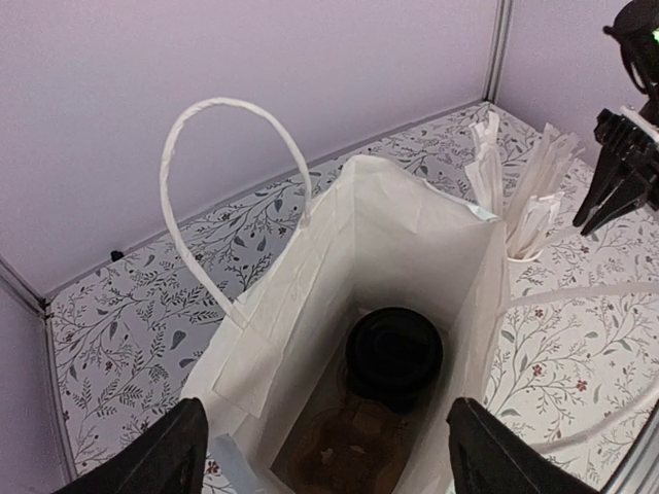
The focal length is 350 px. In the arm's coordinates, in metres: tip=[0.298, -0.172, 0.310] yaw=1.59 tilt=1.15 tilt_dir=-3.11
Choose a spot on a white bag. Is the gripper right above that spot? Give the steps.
White bag: pixel (383, 241)
Going straight down, the gripper lands at: (339, 471)
Offset right in the image ≈ 0.041 m
Offset up in the image ≈ 0.163 m
Image right, in the arm's axes = (cos(yaw), sin(yaw)) = (cos(1.59), sin(1.59)) = (-0.019, 1.000)
Image up, in the arm's axes = (-sin(yaw), cos(yaw)) = (-1.000, -0.019)
Move = offset right × image right + offset up × image up = 0.041 × (-0.019, 1.000) + 0.163 × (-1.000, -0.019) = (-0.164, 0.038) m
Target = tip + move = (0.298, -0.172) + (-0.164, 0.038) = (0.134, -0.134) m
Distance to move = √((-0.164)² + 0.038²) = 0.168 m
Lined up (within 0.02 m)? 0.168 ≥ 0.02, so no
